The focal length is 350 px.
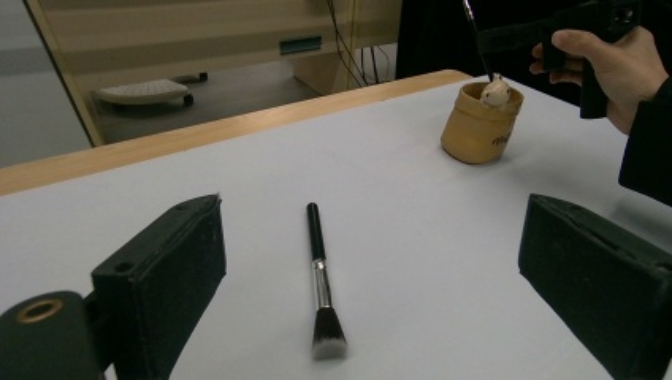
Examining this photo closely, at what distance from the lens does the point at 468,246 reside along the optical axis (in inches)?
12.36

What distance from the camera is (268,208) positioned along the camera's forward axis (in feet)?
1.12

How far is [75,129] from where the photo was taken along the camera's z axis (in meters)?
1.23

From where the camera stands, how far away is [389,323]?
9.82 inches

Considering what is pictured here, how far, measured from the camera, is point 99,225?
312 mm

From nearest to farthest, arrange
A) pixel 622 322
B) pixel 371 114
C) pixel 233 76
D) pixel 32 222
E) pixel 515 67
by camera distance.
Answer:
pixel 622 322 < pixel 32 222 < pixel 371 114 < pixel 515 67 < pixel 233 76

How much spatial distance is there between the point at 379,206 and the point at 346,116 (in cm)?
20.3

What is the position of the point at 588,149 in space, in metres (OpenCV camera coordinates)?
(0.341, -0.055, 0.462)

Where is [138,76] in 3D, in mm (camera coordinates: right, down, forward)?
(-744, -427, 1285)

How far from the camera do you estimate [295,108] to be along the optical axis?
0.56m

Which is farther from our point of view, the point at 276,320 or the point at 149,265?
the point at 276,320

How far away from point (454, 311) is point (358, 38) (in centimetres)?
164.9

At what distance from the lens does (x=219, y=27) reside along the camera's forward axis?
1.34 meters

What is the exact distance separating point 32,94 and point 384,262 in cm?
136.0

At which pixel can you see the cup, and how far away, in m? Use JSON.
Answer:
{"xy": [479, 122], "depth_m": 0.389}

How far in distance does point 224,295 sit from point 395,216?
0.569 ft

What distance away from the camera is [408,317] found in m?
0.25

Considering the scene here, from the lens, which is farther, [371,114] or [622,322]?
[371,114]
